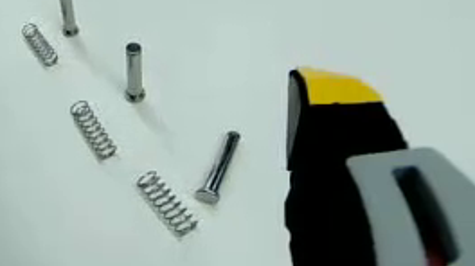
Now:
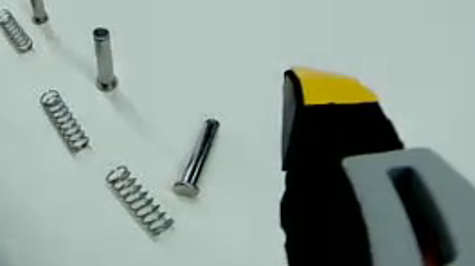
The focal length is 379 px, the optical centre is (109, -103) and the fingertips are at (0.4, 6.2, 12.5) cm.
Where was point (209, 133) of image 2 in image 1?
[230, 144]
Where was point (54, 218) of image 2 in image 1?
[82, 221]
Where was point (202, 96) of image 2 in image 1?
[223, 107]
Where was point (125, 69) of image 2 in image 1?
[151, 81]
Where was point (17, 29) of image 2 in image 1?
[42, 43]
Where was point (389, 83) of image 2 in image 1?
[404, 98]
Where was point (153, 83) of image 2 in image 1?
[179, 94]
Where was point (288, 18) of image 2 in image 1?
[307, 35]
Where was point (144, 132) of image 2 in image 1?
[170, 141]
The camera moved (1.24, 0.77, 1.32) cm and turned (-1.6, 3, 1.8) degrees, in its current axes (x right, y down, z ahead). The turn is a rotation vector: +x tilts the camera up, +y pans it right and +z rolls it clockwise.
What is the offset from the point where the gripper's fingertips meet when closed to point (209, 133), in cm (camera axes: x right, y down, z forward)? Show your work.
Match in image 1: (230, 144)
Lens distortion: too large to triangulate
Depth ≈ 21.2 cm
Right of the camera ≈ 6.7 cm
Down from the camera ≈ 15.8 cm
Offset = (right, down, depth) − fingertips = (6.7, 15.8, 21.2) − (0.4, 6.2, 12.5) = (6.3, 9.6, 8.7) cm
Between the fingers? no
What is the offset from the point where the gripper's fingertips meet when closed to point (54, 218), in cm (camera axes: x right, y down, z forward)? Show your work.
Match in image 1: (82, 221)
Lens distortion: too large to triangulate
Depth ≈ 16.6 cm
Right of the camera ≈ -3.3 cm
Down from the camera ≈ 19.4 cm
Offset = (right, down, depth) − fingertips = (-3.3, 19.4, 16.6) − (0.4, 6.2, 12.5) = (-3.7, 13.2, 4.1) cm
Between the fingers? no
